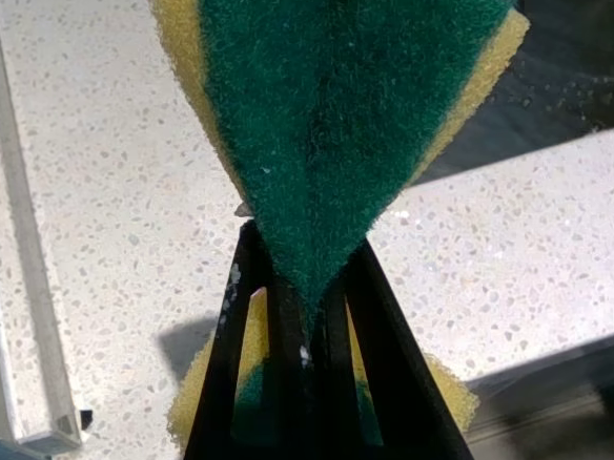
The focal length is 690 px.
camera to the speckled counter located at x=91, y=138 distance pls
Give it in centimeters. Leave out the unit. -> 33.5
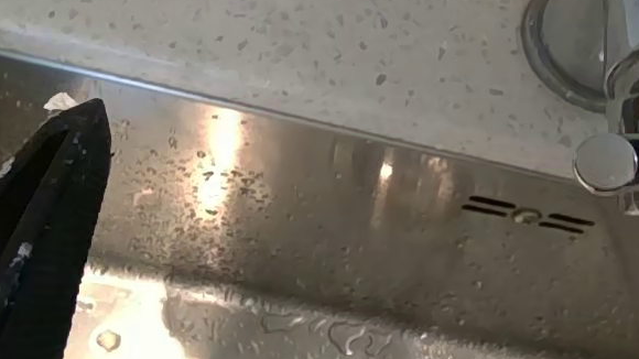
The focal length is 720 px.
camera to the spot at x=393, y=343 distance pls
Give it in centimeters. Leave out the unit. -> 38.9
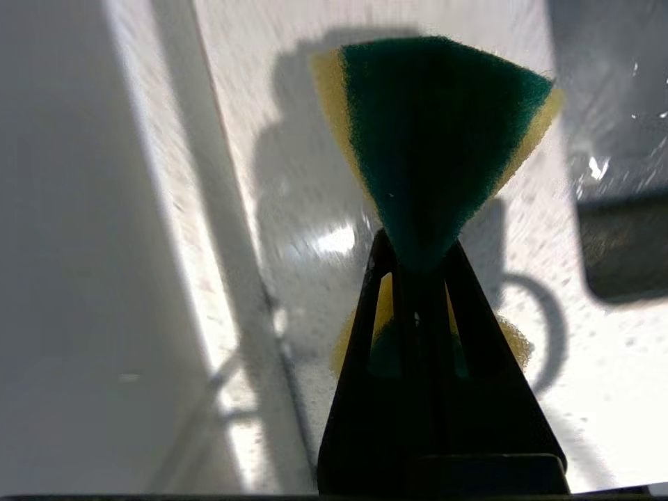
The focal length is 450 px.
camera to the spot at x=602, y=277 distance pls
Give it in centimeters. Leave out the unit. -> 20.8
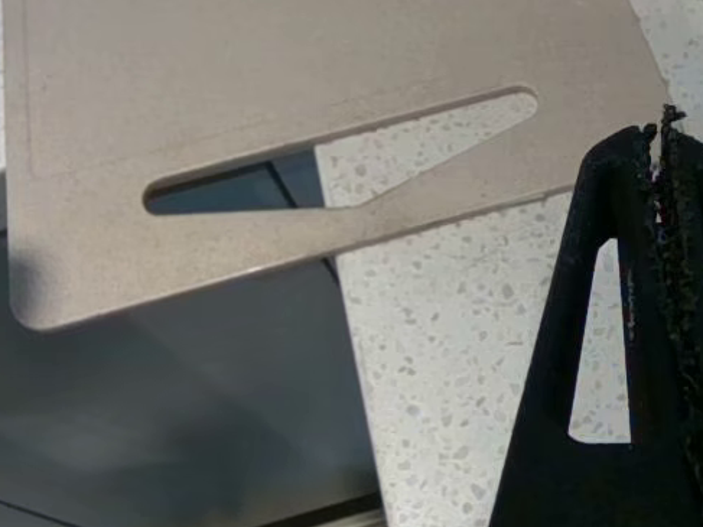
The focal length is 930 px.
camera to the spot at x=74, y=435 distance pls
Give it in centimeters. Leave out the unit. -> 67.6
